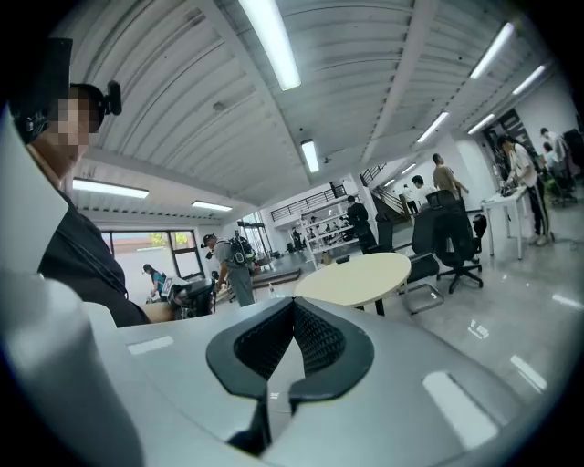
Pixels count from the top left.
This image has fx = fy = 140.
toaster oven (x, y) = can't see any toaster oven
